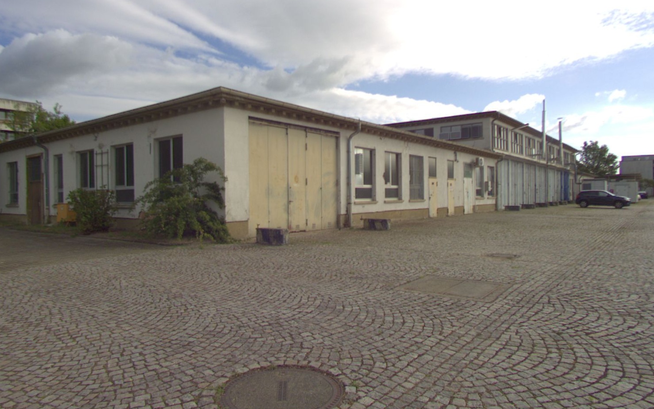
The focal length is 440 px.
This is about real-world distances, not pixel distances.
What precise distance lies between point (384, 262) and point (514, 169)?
34.3 metres

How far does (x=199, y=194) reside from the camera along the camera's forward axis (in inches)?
522

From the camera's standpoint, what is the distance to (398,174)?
2148 centimetres

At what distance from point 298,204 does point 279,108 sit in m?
3.40

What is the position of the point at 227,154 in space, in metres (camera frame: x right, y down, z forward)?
(-2.89, -1.40, 12.68)

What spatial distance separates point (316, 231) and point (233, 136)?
505 centimetres

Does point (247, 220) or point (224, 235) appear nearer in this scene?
point (224, 235)

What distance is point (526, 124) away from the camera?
122 feet

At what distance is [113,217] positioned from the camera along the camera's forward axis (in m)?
16.3

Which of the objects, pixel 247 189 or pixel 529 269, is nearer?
pixel 529 269

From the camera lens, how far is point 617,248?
472 inches

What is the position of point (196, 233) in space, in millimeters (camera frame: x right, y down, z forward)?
(-3841, 836, 12936)

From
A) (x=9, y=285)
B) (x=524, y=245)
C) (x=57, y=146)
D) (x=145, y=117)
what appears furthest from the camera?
(x=57, y=146)

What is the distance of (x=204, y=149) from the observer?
1311cm

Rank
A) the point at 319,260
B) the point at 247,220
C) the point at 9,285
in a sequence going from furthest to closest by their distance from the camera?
the point at 247,220, the point at 319,260, the point at 9,285

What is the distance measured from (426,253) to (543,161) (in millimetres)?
43627

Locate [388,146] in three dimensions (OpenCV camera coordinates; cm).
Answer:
(282, -257, 2035)

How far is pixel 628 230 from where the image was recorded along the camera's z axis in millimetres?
18060

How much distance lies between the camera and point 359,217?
18399 millimetres

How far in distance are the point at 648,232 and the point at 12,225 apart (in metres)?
28.0

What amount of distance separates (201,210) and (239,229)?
1.24m

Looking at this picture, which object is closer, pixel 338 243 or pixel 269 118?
pixel 338 243

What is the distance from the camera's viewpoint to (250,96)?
1261cm
